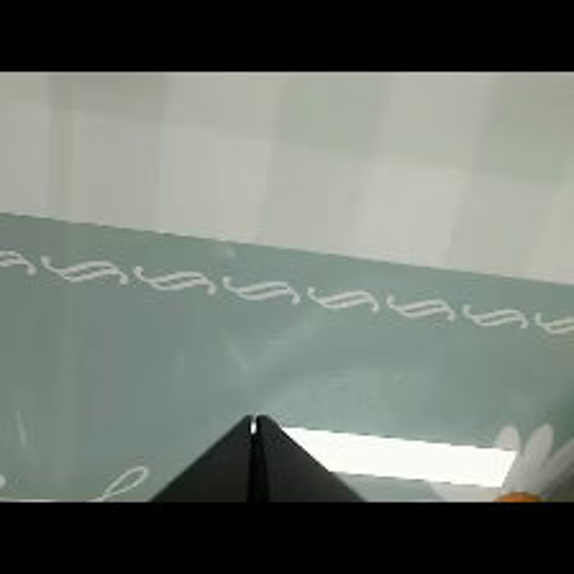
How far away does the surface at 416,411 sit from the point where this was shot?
approx. 29.6 cm
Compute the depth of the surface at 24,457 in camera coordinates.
approx. 27.6 cm
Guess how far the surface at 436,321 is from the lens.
approx. 27.6 cm
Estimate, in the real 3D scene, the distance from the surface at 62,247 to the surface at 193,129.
approx. 7.1 cm
